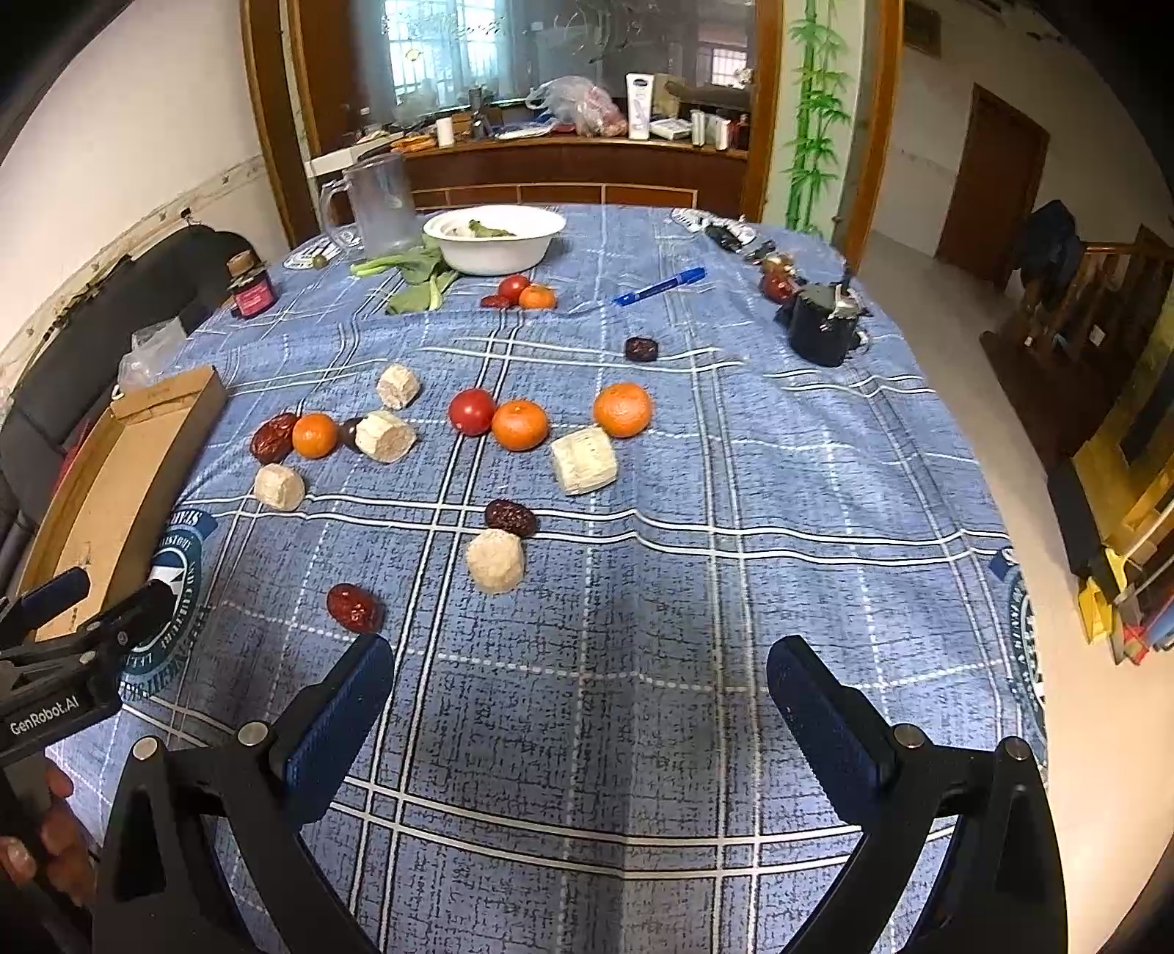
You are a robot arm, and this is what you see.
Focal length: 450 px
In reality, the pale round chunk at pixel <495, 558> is 3 centimeters wide.
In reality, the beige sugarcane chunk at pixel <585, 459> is 3 centimeters wide.
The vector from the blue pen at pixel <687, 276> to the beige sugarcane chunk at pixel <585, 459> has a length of 30 centimeters.
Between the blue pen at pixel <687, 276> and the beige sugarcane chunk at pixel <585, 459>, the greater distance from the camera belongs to the blue pen.
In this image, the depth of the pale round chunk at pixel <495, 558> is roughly 21 centimeters.
